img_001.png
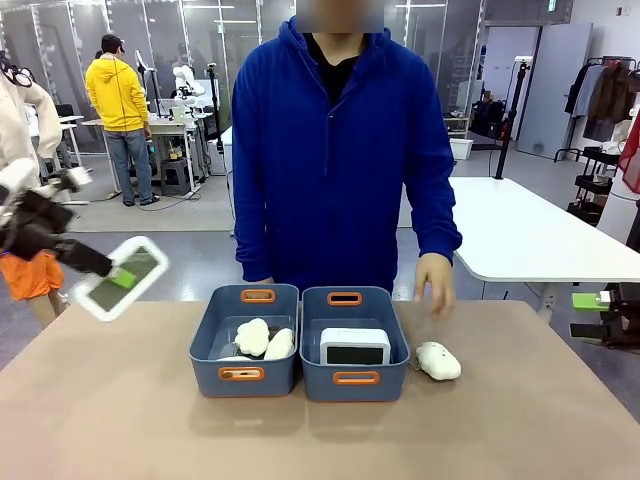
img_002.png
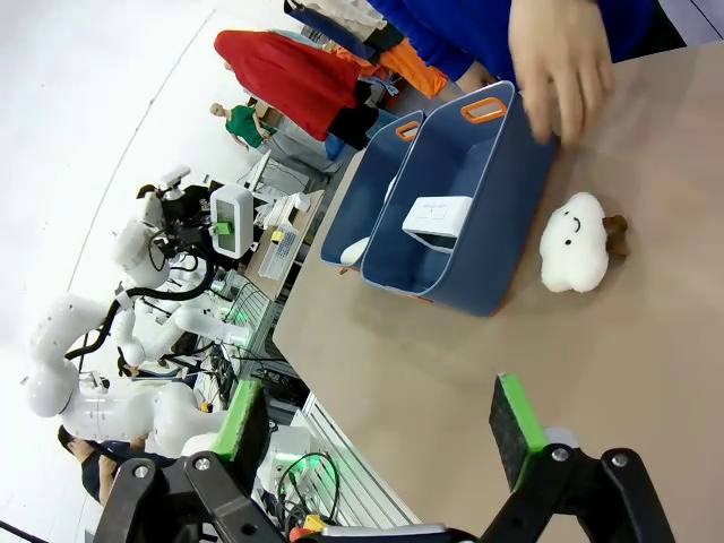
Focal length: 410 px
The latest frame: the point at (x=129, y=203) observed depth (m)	3.42
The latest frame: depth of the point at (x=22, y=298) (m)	2.86
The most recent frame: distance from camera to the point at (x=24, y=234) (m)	2.89
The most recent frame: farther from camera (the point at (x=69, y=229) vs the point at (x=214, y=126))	point at (x=214, y=126)
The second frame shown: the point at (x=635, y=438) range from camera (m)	0.26
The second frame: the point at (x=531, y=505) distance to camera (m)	0.08
